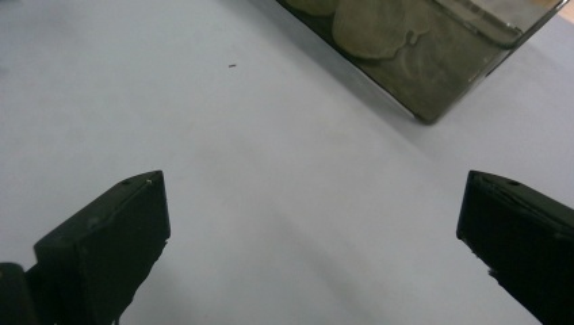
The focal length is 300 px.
**Question:** How far does the camera sit from the basket near <435, 75>?
[a] 6.0 centimeters
[b] 10.4 centimeters
[c] 3.4 centimeters
[d] 18.0 centimeters
**Answer:** d

**Question:** Camera-wise, the point at <184, 211> or the point at <88, 56>, which is closer?
[a] the point at <88, 56>
[b] the point at <184, 211>
**Answer:** b

**Question:** The point at <57, 188> is how far from the camera?
[a] 17.8 centimeters
[b] 8.2 centimeters
**Answer:** a

**Question:** The basket near <435, 75> is how far from the point at <283, 194>?
[a] 7.7 centimeters
[b] 11.9 centimeters
[c] 4.9 centimeters
**Answer:** b

